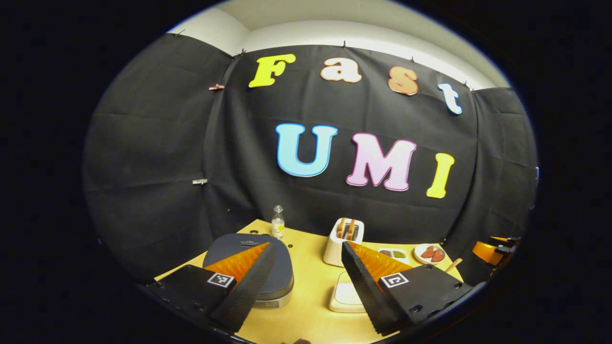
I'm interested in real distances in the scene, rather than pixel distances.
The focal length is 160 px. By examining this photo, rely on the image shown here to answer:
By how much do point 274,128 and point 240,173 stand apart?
363mm

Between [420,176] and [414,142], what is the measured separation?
0.205 m

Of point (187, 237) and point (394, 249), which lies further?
point (187, 237)

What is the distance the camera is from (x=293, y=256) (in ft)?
1.869

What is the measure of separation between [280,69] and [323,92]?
1.215 ft

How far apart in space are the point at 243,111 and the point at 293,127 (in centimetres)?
37.0

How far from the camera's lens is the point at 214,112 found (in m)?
0.822

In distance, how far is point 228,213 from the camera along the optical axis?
0.927 metres

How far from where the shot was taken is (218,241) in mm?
362

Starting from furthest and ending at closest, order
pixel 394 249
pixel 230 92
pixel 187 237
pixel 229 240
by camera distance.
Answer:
pixel 230 92 → pixel 187 237 → pixel 394 249 → pixel 229 240

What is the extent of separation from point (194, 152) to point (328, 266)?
1.014 metres

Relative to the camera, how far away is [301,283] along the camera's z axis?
410 millimetres

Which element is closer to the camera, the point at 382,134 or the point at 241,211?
the point at 382,134

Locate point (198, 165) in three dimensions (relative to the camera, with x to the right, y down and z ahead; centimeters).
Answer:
(-70.0, -6.9, 80.0)

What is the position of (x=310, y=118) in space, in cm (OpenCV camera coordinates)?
(1.8, -34.1, 76.6)

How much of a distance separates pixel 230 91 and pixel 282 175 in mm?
774

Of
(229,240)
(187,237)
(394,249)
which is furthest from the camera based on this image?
(187,237)

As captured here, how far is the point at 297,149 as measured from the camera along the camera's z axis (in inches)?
31.61

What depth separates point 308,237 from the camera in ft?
2.430

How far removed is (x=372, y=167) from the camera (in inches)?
28.40

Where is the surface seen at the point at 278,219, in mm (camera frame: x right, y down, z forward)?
(-137, 241, 682)

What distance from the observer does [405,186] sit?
0.678 m

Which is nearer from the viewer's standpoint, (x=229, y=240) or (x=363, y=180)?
(x=229, y=240)
